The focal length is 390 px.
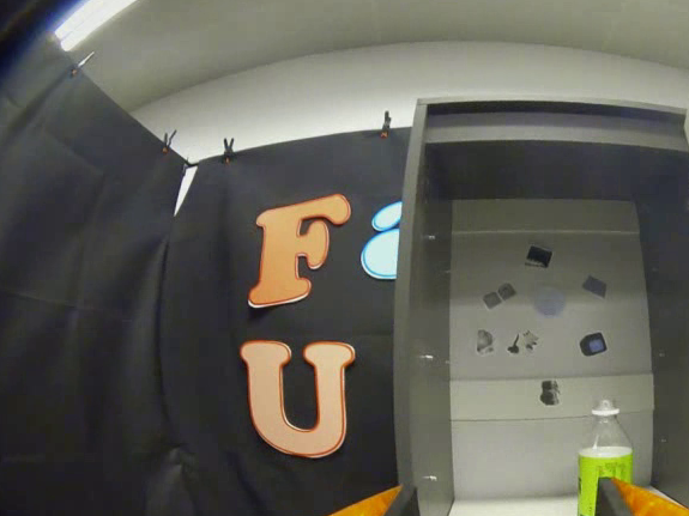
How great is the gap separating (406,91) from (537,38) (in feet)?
3.015

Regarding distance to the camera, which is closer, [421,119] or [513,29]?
[421,119]

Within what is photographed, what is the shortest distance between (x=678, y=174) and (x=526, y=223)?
0.315m

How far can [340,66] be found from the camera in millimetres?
1982

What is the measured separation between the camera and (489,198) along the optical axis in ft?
2.321

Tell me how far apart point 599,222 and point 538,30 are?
1879 mm

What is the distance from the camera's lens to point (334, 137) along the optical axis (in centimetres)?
123.3

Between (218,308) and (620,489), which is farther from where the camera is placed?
(218,308)

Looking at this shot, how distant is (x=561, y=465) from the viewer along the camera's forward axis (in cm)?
47.0

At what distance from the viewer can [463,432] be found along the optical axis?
0.556 metres

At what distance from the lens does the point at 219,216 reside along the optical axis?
120.5cm

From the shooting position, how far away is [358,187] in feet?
3.562

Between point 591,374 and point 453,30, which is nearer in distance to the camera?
point 591,374

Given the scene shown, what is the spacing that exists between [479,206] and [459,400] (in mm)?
430

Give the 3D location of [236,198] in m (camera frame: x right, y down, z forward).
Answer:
(-0.368, -0.223, 1.222)

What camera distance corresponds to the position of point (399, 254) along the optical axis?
399mm

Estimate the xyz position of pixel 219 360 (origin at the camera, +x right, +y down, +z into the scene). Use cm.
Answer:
(-36.3, 29.0, 99.0)

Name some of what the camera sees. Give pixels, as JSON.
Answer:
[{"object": "clear bottle", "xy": [604, 471]}, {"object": "grey cabinet", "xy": [425, 358]}]
